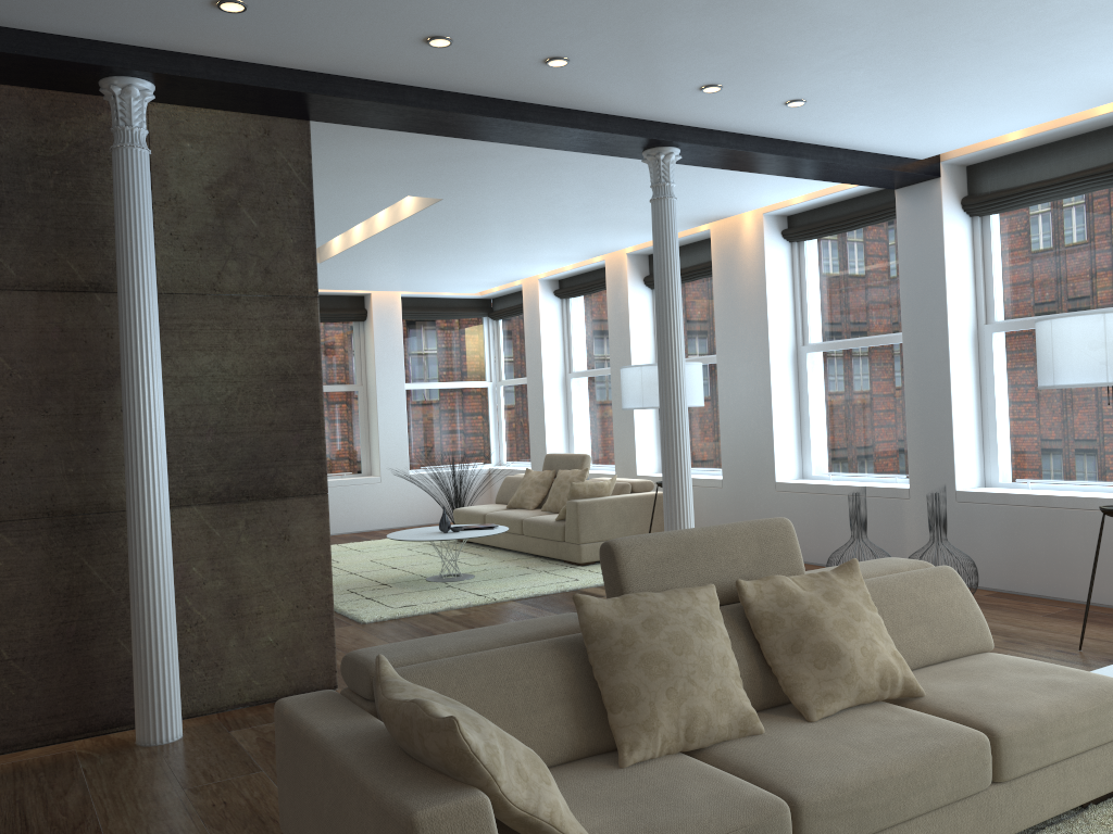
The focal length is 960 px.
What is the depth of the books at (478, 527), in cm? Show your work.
Edge pixels: (453, 528), (498, 526)
Real span: about 38.3 cm
Span in pixels = sqrt((498 - 453)^2 + (528 - 526)^2) = 45 px
Distance from the camera = focal length * real span / span in pixels = 960 * 38.3 / 45 = 817.1 cm
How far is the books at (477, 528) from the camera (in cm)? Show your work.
Edge pixels: (457, 528), (496, 526)
Real span: about 33.6 cm
Span in pixels = sqrt((496 - 457)^2 + (528 - 526)^2) = 39 px
Distance from the camera = focal length * real span / span in pixels = 960 * 33.6 / 39 = 827.1 cm
